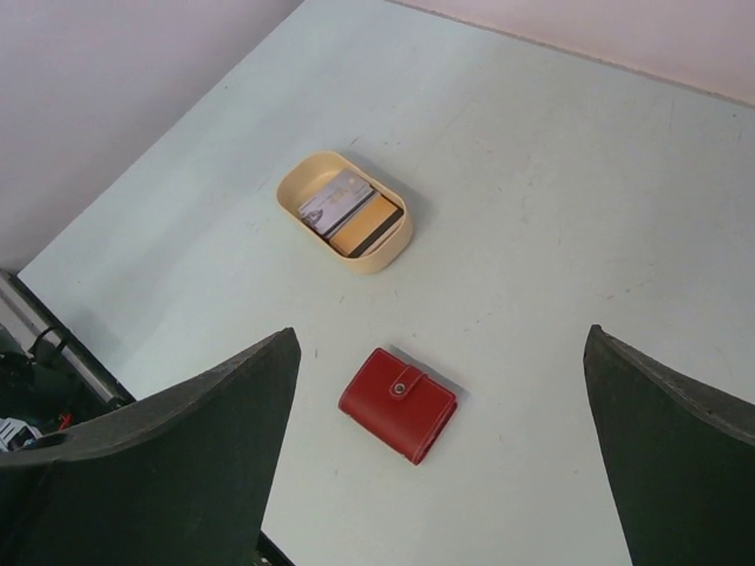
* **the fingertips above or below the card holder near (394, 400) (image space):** Above
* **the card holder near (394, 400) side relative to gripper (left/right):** Left
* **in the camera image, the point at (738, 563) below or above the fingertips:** Below
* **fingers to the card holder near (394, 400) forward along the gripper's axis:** 5.8 inches
